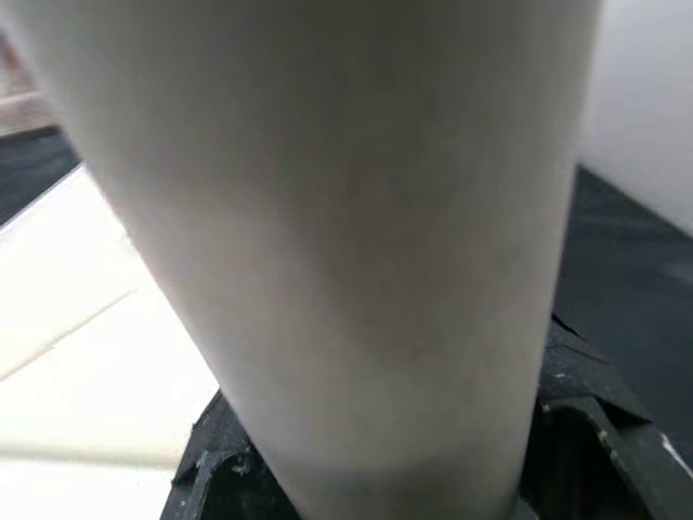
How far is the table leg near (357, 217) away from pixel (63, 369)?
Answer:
around 23.1 cm
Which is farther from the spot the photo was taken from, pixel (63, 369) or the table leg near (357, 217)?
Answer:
pixel (63, 369)
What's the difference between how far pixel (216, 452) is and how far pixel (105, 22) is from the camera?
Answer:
around 2.8 cm
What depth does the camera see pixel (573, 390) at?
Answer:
around 6.1 cm
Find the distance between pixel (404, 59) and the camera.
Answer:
around 3.5 cm
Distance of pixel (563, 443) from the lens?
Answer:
around 6.0 cm
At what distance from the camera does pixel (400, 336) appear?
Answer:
around 4.8 cm
